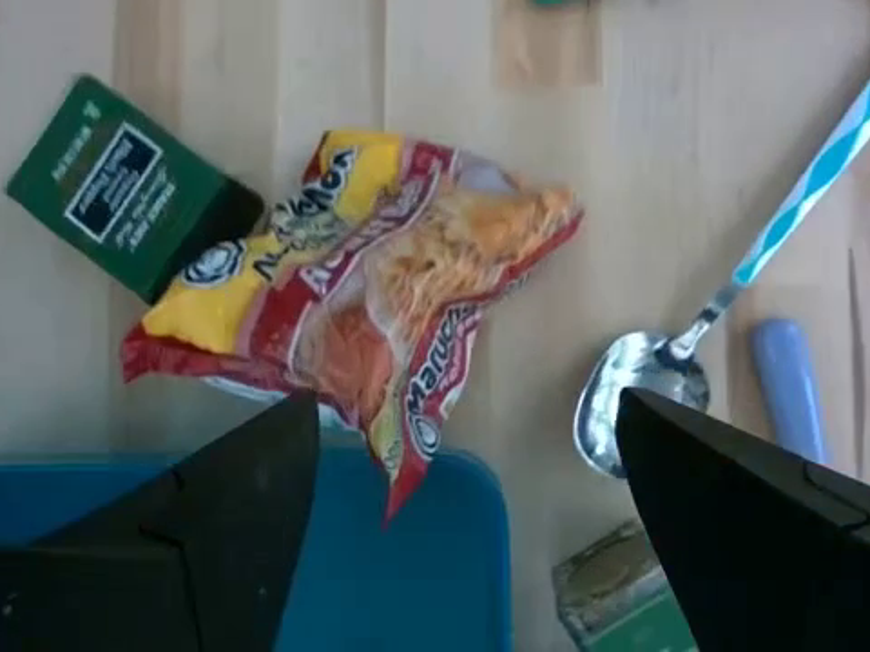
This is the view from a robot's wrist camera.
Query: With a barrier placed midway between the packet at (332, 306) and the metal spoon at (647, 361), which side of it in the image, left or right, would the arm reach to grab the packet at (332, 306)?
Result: Left.
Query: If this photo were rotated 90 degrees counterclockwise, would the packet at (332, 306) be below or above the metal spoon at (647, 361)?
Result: Below.
